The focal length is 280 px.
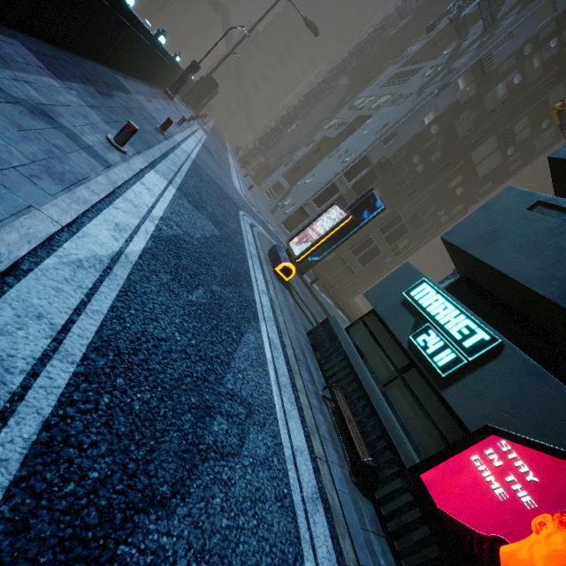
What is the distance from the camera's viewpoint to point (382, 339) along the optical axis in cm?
711

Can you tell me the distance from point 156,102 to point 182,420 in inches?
660

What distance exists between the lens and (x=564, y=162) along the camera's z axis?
21.7 ft

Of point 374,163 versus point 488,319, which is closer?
point 488,319

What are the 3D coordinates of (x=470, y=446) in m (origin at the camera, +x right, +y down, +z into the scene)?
(2.91, 2.53, 4.38)

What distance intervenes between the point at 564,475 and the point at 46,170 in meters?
7.77

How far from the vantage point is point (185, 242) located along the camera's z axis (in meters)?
5.71

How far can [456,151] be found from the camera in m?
23.6

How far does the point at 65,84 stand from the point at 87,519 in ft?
26.2

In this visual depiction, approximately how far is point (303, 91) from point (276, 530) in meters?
69.7

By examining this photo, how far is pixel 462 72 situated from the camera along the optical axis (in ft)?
62.8

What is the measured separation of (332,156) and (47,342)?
84.9 feet

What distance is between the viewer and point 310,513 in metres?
3.44

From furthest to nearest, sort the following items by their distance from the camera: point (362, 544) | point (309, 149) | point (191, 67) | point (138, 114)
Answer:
point (309, 149) > point (191, 67) > point (138, 114) > point (362, 544)

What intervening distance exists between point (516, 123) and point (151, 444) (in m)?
31.0

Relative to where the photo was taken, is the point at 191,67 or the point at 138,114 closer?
the point at 138,114

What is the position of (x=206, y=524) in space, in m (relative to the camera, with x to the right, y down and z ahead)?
(-0.63, 1.98, 2.31)

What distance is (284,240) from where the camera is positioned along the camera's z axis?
20.1 metres

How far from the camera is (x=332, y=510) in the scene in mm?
3795

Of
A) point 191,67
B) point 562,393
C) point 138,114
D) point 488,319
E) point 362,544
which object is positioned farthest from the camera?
point 191,67

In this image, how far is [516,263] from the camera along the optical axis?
5754 mm

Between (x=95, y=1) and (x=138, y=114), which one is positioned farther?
(x=138, y=114)

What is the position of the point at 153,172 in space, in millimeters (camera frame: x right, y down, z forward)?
(-3212, -2730, 7016)
